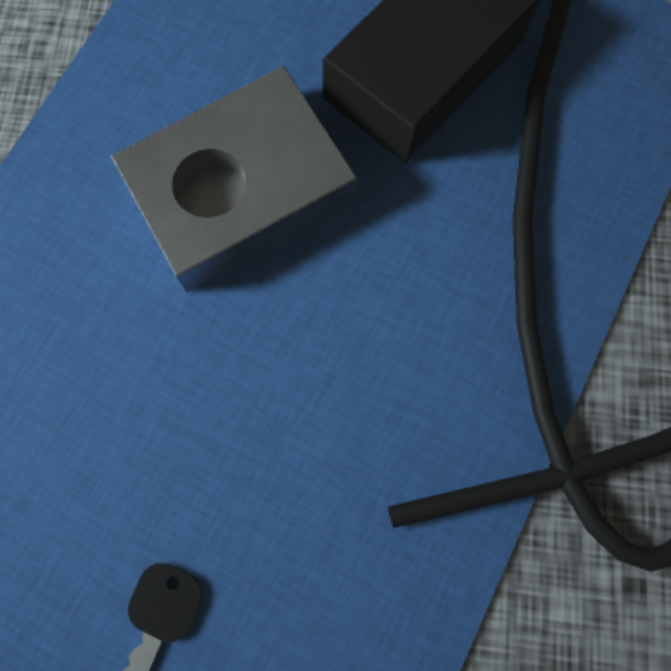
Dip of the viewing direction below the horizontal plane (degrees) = 78°
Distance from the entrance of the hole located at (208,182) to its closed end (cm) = 1.3 cm
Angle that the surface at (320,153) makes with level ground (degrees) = 0°
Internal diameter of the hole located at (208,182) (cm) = 2.5 cm
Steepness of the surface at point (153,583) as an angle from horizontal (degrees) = 0°
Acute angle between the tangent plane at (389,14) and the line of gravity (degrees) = 90°
